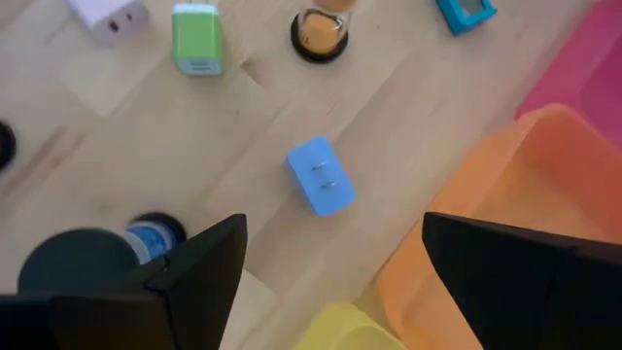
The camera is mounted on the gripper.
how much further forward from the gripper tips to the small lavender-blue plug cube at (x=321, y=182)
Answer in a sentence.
To be level with the small lavender-blue plug cube at (x=321, y=182), the gripper must still advance 8.7 cm.
